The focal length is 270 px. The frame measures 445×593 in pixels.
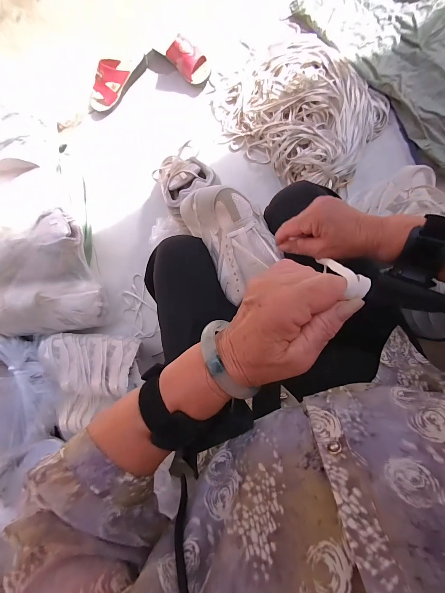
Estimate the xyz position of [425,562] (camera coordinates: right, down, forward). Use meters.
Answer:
(0.105, 0.137, 0.138)

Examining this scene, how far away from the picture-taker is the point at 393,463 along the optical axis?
179 millimetres

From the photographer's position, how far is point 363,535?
6.00 inches

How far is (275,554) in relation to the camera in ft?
0.531

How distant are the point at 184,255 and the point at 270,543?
0.371 m

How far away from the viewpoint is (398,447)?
0.618 feet

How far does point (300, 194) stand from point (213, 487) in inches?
15.63

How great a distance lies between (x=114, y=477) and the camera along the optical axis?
20.4 centimetres

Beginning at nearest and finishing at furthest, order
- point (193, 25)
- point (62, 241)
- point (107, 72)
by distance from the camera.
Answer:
point (62, 241) → point (107, 72) → point (193, 25)

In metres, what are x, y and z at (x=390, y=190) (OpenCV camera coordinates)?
(0.325, -0.206, 0.520)

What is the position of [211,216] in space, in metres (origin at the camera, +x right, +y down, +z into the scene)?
(-0.017, -0.122, 0.408)

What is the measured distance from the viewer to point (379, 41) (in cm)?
76.3

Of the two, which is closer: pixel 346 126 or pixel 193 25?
pixel 346 126

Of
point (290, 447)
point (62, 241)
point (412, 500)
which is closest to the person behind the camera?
point (412, 500)

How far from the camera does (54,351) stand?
75.7 cm

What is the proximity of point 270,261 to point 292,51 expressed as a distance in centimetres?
73.9

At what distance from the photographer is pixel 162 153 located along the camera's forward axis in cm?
86.1

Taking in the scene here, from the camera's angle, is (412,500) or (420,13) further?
(420,13)

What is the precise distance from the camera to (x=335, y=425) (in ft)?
0.674

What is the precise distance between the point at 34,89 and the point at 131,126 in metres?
0.301

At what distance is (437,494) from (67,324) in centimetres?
82.3

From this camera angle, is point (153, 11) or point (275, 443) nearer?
point (275, 443)

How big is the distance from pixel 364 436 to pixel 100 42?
1.315 m
